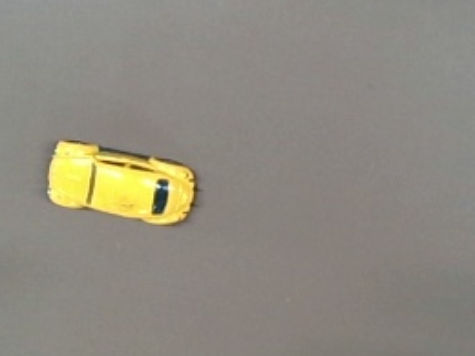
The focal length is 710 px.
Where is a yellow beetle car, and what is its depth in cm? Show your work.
Location: (119, 183)
Edges: (50, 170), (192, 197)
Size in pixels = sqrt((192 - 50)^2 + (197 - 170)^2) = 145 px
Real size ≈ 10.3 cm
Depth = focal length * real size / size in pixels = 710 * 10.3 / 145 = 50.4 cm
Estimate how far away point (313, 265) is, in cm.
53.1
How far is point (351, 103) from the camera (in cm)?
51.2
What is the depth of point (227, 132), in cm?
52.1
